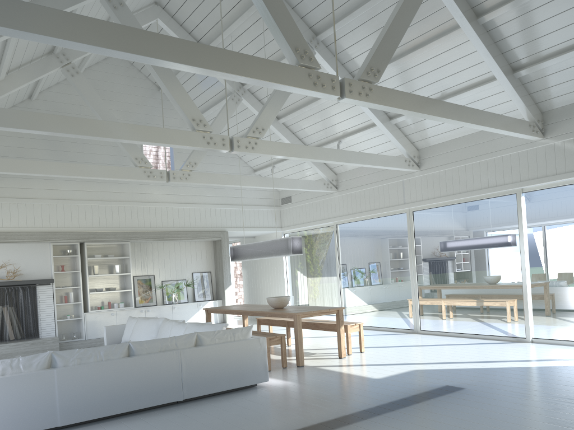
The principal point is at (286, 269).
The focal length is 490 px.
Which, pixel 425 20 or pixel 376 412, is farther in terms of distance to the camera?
pixel 425 20

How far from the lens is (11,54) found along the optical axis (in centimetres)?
660

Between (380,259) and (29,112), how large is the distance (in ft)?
22.7

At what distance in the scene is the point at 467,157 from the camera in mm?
8409

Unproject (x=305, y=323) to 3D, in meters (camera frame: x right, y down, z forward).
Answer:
(0.31, 0.93, 8.47)

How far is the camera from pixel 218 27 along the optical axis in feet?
28.6

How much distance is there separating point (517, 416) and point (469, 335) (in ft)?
15.0

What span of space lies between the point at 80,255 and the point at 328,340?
553 cm

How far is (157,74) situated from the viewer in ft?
20.8

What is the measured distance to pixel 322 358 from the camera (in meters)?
7.51

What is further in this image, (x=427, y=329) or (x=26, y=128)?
(x=427, y=329)

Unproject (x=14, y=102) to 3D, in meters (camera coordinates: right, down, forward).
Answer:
(-5.14, -3.14, 9.32)

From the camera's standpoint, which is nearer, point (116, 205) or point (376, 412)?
point (376, 412)

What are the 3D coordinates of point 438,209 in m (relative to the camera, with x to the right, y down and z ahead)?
(2.76, -1.09, 8.98)

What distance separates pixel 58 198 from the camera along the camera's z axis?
987 cm

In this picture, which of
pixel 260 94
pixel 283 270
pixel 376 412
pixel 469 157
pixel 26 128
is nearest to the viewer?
pixel 376 412

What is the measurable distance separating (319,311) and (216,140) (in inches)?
110

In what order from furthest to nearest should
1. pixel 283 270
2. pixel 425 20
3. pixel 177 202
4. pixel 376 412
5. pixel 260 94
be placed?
pixel 283 270, pixel 177 202, pixel 260 94, pixel 425 20, pixel 376 412

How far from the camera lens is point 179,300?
11.6 metres

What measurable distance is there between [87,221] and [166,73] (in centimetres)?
482

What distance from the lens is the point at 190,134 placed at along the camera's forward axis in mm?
6559

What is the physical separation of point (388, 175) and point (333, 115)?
5.32 ft

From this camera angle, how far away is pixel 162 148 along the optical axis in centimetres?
1480
